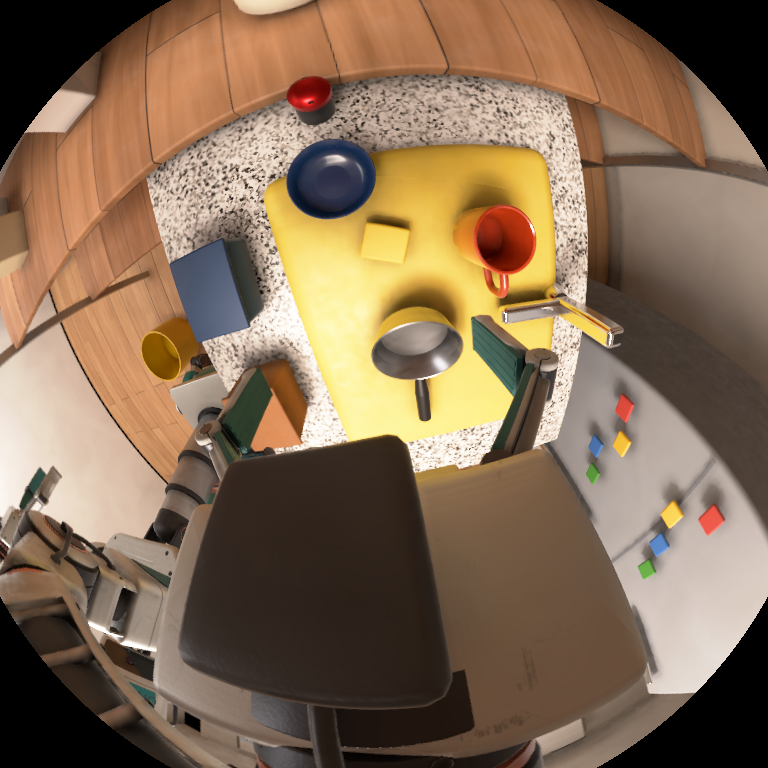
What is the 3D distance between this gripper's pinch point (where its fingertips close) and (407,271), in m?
0.205

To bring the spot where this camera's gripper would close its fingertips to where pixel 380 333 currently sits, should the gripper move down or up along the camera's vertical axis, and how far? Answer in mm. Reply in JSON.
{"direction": "up", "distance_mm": 42}

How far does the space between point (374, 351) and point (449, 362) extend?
109 mm

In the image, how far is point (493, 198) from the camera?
27.0 centimetres

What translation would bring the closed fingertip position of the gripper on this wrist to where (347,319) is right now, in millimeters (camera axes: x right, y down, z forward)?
(-38, -71, 184)

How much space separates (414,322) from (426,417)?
0.199m

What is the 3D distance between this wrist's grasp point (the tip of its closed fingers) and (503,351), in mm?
87

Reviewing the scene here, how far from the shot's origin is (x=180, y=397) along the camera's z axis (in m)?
0.784

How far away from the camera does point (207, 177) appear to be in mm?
236

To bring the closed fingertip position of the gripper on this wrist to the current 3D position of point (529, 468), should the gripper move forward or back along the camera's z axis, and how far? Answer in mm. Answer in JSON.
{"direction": "back", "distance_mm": 123}

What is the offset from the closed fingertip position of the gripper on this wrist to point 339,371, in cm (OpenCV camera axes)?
(-5.6, -0.1, 22.9)

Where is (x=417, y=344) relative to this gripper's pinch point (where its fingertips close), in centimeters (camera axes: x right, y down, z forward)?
(6.0, -3.8, 20.0)

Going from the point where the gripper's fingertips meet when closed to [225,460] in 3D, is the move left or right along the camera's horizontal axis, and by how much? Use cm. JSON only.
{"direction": "left", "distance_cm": 5.6}

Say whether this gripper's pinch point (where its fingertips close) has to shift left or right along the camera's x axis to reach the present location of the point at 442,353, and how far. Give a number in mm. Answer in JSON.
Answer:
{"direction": "right", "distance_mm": 96}

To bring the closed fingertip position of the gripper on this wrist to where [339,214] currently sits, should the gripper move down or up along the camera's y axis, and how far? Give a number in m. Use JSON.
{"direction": "up", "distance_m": 0.172}

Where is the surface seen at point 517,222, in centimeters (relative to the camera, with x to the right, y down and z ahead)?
(15.6, -18.8, 24.1)

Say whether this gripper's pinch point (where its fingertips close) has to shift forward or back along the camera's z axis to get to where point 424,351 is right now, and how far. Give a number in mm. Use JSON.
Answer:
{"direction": "forward", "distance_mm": 215}

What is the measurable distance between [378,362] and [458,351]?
10.8 cm

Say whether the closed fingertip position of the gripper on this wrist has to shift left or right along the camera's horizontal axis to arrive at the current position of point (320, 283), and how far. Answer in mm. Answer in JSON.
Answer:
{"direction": "left", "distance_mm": 71}

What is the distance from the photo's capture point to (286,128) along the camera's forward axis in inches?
8.58
